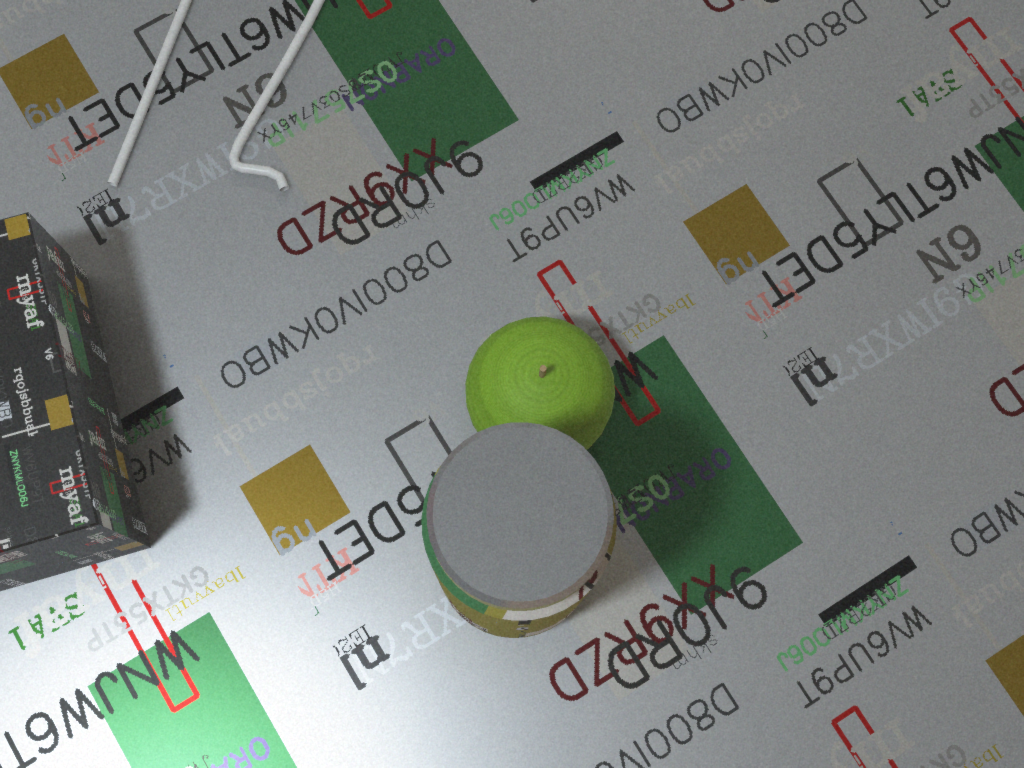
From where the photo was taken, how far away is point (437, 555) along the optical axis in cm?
40.6

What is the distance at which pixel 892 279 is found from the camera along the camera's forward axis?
57.5 centimetres

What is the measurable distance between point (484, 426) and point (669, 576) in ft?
0.330

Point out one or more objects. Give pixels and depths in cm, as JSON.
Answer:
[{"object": "jar", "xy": [518, 528], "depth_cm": 40.7}]

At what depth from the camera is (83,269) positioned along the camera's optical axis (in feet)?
1.875

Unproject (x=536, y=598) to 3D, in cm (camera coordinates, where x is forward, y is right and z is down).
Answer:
(40.2, 0.7, 6.5)

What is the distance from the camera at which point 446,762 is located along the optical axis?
0.526m

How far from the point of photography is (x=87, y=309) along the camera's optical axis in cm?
55.2

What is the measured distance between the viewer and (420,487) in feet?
1.809

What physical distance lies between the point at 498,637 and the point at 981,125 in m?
0.309

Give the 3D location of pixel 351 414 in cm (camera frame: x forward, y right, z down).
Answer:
(55.8, -6.7, 1.3)

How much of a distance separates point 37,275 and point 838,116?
13.55 inches

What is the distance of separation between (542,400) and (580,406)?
0.050 ft

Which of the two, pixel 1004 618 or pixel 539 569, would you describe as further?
pixel 1004 618

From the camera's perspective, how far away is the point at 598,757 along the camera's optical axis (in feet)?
1.729

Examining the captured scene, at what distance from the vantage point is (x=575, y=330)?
1.711ft

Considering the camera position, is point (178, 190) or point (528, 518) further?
point (178, 190)
